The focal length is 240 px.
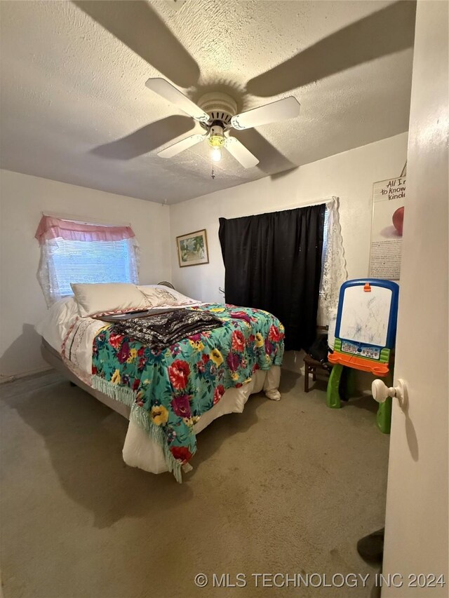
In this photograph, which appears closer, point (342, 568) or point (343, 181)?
point (342, 568)

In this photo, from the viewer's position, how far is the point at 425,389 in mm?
499

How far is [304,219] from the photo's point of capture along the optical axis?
2604 mm

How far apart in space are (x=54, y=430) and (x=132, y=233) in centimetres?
259

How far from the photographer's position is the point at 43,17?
1.06 metres

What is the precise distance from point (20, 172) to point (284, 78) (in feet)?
9.46

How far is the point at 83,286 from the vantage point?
2.47 metres

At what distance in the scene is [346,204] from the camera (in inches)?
94.7

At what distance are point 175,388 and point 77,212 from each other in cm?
286

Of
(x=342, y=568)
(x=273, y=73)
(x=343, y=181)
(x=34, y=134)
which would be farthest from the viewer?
(x=343, y=181)

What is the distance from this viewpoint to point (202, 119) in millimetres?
1527

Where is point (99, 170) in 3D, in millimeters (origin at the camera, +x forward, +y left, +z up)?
(2609, 1359, 1408)

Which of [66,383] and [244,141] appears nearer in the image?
[244,141]

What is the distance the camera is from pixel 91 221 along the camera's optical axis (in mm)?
3162

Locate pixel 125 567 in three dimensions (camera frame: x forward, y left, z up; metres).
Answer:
(1.01, 0.42, -1.14)

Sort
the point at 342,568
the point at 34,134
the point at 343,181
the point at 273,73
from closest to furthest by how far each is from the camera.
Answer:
the point at 342,568
the point at 273,73
the point at 34,134
the point at 343,181

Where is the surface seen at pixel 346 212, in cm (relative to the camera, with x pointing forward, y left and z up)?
(241, -123, 87)

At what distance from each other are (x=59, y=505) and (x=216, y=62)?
253cm

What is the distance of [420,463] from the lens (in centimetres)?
51

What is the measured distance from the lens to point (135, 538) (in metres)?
1.12

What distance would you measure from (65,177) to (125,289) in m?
1.50

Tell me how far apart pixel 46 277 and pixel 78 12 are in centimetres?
259

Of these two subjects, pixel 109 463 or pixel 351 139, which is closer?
pixel 109 463
